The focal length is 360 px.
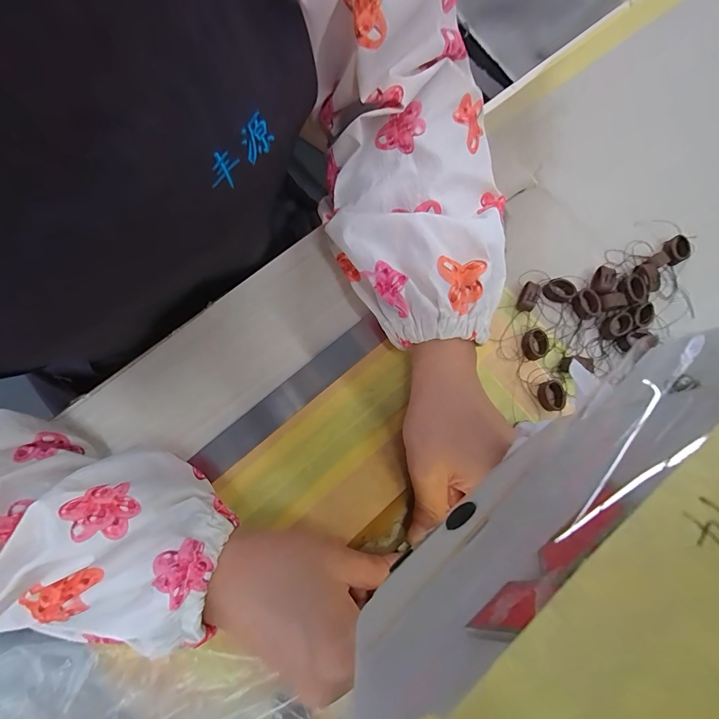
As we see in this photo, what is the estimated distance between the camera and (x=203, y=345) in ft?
0.827

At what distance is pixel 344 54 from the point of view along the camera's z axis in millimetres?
206

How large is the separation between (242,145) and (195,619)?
0.701 ft

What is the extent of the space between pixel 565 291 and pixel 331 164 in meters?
0.189

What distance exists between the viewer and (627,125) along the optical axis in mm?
567

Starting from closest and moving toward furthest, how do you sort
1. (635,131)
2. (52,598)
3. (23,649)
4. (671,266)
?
1. (52,598)
2. (23,649)
3. (671,266)
4. (635,131)

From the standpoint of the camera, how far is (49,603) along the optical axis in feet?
0.485

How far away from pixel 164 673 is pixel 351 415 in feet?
0.593

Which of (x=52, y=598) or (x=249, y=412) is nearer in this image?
(x=52, y=598)

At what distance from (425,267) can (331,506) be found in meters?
0.158

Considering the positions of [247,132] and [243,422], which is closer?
[247,132]

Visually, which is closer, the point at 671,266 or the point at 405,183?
the point at 405,183

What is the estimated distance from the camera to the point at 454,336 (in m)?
0.207

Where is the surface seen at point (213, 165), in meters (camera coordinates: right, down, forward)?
(-0.065, -0.085, 0.163)

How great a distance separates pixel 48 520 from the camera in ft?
0.490

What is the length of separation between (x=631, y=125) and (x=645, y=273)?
43.3cm

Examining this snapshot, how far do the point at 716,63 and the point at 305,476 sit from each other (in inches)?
25.15

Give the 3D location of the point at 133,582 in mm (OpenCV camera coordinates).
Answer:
(-98, 96, 148)

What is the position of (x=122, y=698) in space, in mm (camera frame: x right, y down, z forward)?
(-127, 182, 181)

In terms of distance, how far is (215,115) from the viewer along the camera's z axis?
152 millimetres

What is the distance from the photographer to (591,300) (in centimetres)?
27.5

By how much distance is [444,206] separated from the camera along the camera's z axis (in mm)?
215

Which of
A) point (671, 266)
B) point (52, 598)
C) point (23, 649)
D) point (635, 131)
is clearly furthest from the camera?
point (635, 131)
